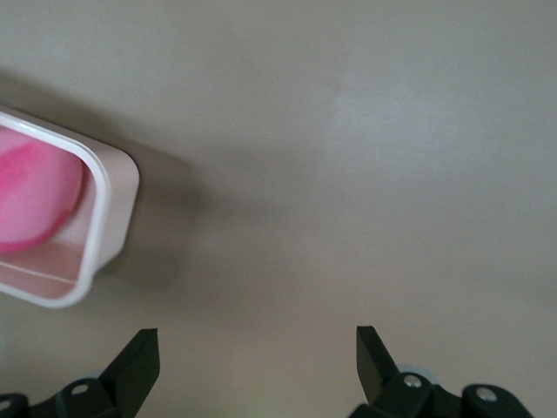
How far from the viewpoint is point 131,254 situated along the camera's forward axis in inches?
23.25

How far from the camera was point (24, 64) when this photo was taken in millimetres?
533

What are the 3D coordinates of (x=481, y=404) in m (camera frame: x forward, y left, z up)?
(0.091, -0.055, -0.053)

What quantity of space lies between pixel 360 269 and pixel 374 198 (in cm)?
12.1

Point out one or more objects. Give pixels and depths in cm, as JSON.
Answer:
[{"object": "toy", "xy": [35, 191], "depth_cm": 49.6}]

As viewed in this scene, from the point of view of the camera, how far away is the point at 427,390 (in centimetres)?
9.9

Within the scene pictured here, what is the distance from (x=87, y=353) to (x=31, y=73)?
0.510 metres

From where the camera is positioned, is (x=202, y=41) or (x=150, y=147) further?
(x=150, y=147)

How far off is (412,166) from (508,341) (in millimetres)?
340

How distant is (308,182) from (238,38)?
23.7cm

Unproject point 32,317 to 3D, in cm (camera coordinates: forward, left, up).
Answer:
(64.1, 47.7, -20.6)

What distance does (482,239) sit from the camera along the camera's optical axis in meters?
0.523

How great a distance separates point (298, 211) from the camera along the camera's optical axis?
543 millimetres

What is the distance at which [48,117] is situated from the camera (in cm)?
55.0

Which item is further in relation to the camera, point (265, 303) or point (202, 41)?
point (265, 303)

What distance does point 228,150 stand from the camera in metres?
0.532

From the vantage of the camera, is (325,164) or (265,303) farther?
(265,303)

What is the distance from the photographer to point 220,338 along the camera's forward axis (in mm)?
610
